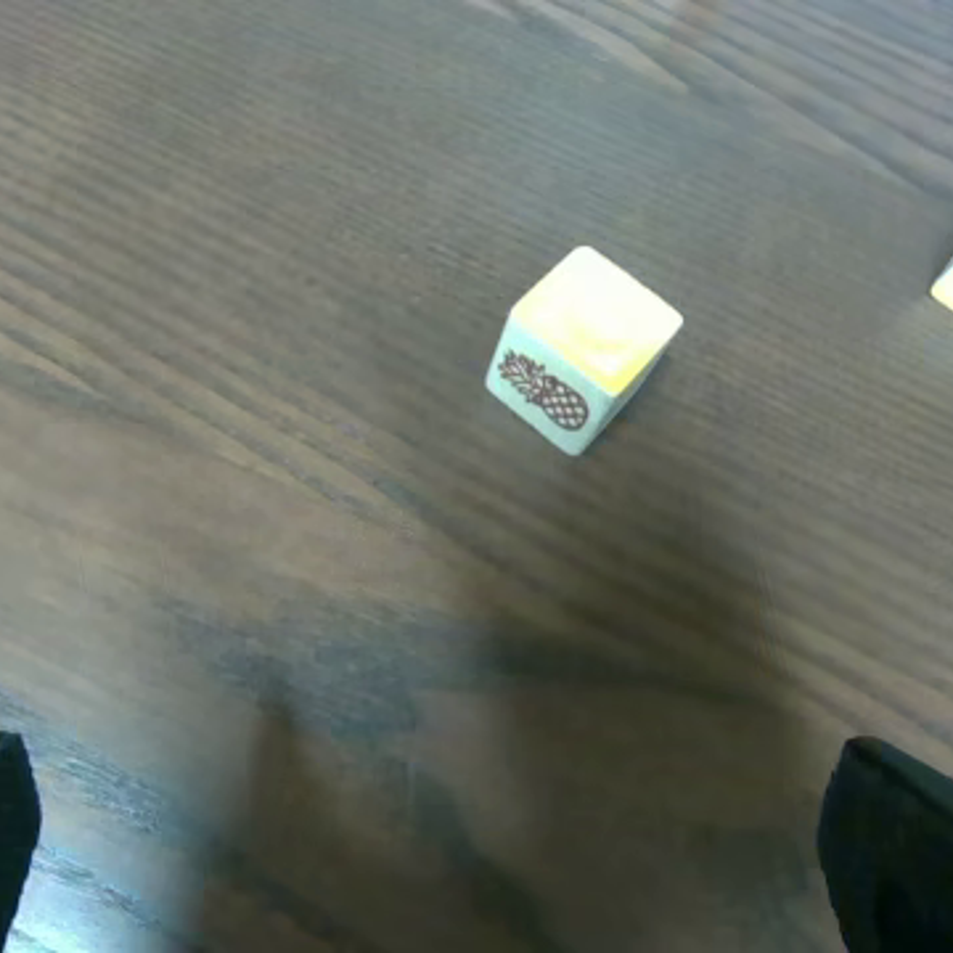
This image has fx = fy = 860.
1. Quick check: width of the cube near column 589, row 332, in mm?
about 31 millimetres
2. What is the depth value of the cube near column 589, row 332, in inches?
about 7.2 inches
